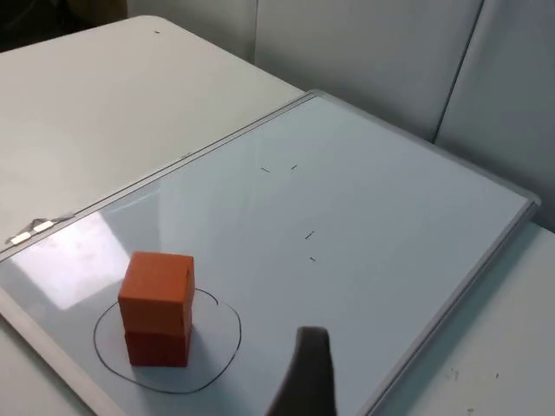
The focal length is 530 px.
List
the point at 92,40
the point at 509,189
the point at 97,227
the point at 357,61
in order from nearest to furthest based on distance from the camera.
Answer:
1. the point at 97,227
2. the point at 509,189
3. the point at 357,61
4. the point at 92,40

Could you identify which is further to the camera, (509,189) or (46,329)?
(509,189)

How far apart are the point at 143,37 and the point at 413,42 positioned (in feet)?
1.647

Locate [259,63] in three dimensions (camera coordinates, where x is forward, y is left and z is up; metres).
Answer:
(1.014, 0.032, 0.306)

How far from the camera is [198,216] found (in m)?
0.630

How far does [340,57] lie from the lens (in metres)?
0.878

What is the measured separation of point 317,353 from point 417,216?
593 mm

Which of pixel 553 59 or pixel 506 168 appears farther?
pixel 506 168

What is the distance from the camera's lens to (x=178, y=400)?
455 mm

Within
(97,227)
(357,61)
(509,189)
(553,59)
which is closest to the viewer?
(97,227)

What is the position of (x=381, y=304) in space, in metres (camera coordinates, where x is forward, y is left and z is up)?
(0.556, -0.111, -0.086)

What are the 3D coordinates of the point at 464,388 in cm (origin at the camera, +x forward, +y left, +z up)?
(50.2, -17.7, -15.6)

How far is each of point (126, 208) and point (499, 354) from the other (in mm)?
438

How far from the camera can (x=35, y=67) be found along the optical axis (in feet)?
2.846

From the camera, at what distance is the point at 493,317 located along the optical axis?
0.570 meters

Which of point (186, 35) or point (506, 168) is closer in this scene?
point (506, 168)

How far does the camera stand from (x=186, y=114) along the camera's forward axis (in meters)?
0.808

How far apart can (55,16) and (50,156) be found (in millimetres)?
1653

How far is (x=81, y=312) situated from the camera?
512mm

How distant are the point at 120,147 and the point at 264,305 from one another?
33.3cm

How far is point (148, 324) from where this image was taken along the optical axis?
0.431 meters

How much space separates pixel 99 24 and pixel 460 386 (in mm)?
1921

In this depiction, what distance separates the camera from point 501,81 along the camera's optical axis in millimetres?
714
